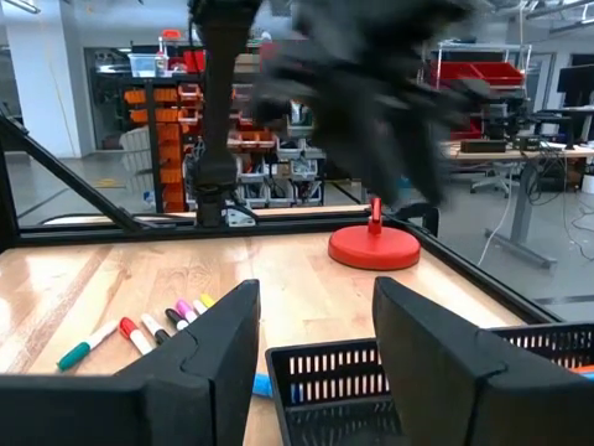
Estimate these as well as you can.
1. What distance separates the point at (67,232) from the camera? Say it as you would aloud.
seventy centimetres
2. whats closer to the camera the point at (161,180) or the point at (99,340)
the point at (99,340)
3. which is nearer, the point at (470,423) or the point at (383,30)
the point at (470,423)
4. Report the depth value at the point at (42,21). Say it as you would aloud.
four hundred forty-six centimetres
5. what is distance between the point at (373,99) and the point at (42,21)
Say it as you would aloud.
five hundred sixty-five centimetres
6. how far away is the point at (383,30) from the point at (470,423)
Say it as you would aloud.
twenty-five centimetres
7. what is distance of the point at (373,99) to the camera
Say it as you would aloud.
twenty-five centimetres
